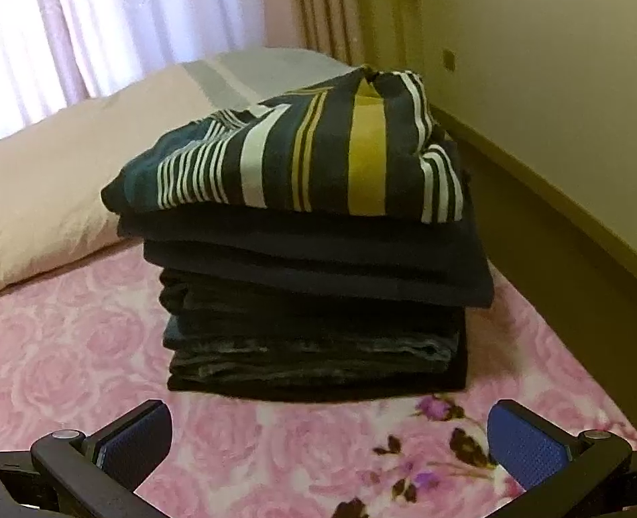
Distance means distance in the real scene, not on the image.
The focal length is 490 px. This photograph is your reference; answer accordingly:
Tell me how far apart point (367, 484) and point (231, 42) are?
1.76m

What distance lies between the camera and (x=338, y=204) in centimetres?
42.4

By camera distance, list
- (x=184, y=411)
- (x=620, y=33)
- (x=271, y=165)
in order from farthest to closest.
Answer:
1. (x=620, y=33)
2. (x=184, y=411)
3. (x=271, y=165)

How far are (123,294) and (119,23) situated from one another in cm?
132.5

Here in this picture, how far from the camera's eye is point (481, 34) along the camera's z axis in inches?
67.13

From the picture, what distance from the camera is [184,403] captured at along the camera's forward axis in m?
0.60

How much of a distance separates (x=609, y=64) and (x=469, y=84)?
2.528ft

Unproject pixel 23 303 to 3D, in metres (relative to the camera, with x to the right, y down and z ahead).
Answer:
(-0.534, 0.074, 0.800)

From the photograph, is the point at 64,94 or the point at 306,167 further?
the point at 64,94

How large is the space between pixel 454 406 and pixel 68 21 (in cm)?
179.2

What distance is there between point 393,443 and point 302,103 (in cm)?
37.0

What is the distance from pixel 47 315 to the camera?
763 millimetres

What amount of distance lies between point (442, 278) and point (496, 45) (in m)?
1.52

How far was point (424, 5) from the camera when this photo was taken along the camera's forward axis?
1.99 meters

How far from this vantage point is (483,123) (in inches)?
74.93

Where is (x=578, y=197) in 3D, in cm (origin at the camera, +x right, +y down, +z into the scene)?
(86.3, -21.3, 151.3)

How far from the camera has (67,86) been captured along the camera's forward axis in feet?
5.46

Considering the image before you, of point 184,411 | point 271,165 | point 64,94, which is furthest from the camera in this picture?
point 64,94

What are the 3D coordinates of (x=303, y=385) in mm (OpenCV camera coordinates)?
(-17, 146, 572)

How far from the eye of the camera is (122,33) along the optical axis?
1649 mm

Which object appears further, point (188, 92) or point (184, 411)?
point (188, 92)

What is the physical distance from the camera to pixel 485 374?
564 millimetres

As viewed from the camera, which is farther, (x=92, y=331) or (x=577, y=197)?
(x=577, y=197)
